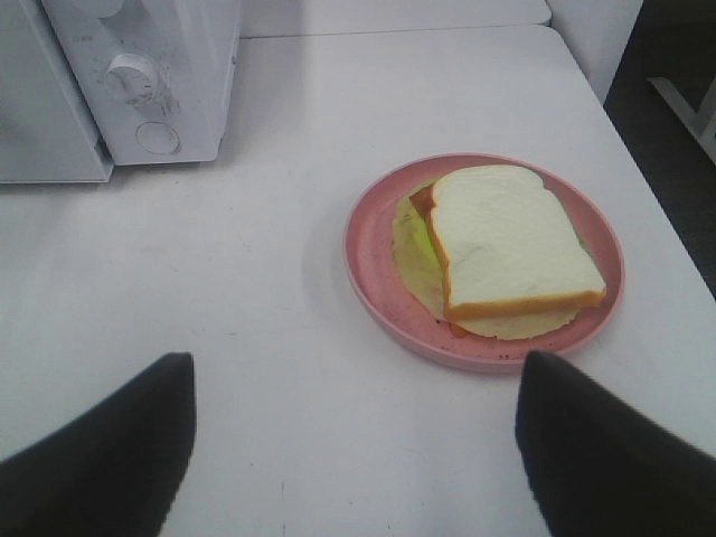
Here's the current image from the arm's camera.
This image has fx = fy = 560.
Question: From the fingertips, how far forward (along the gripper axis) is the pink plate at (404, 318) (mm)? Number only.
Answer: 270

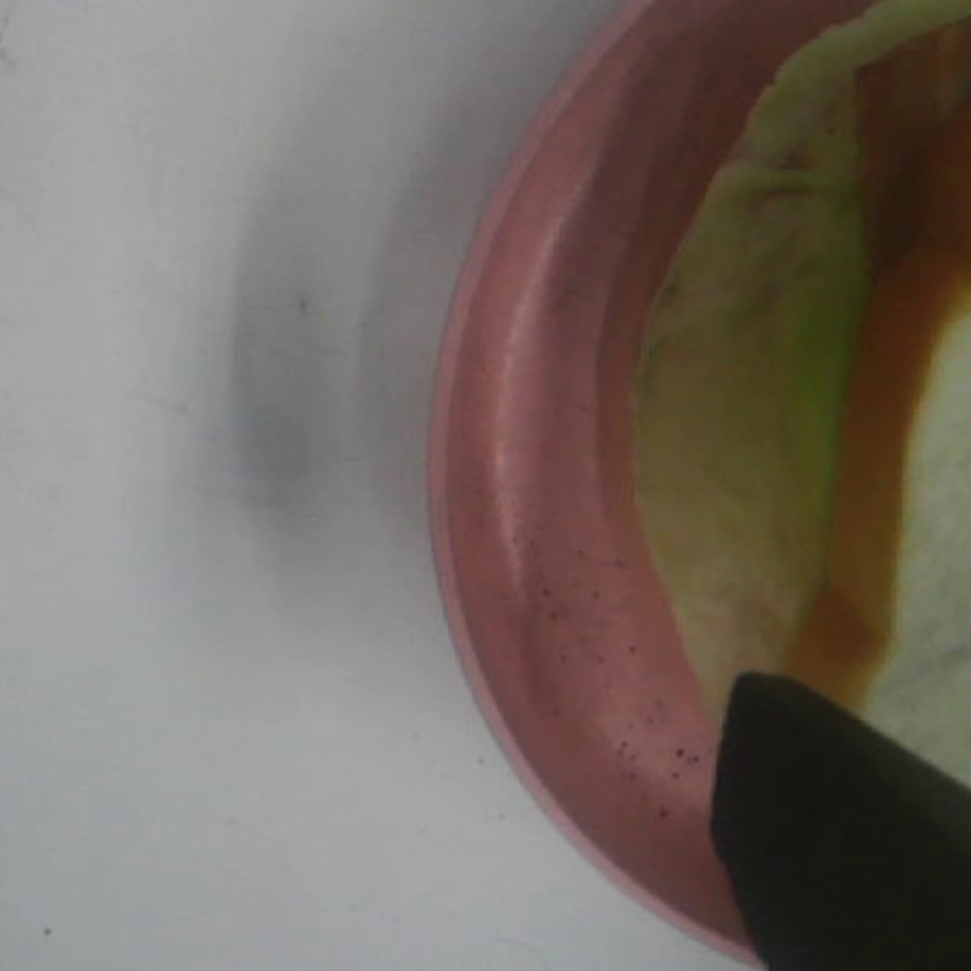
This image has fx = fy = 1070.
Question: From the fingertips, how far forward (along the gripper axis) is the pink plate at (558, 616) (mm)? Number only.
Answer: 78

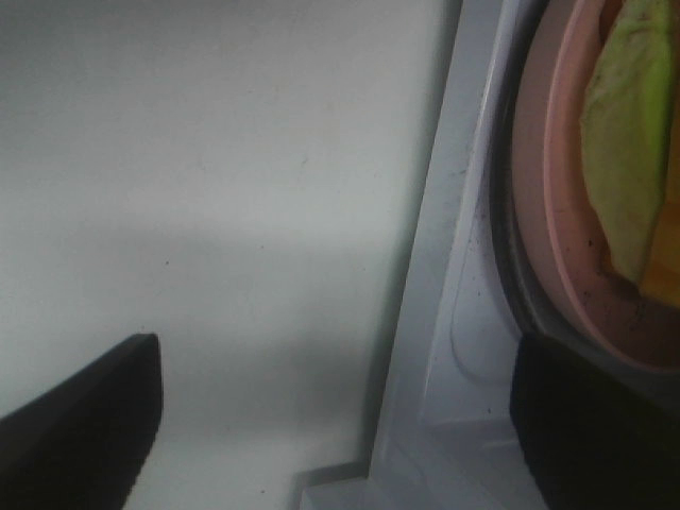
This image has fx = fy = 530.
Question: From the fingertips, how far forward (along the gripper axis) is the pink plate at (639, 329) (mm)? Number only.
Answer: 114

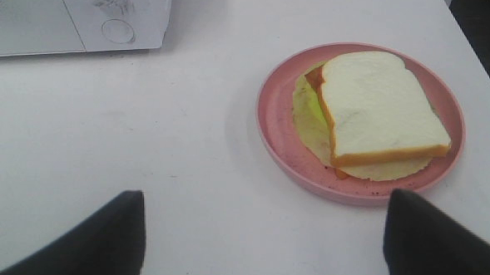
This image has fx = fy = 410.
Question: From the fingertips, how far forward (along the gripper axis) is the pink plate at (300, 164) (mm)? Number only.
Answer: 270

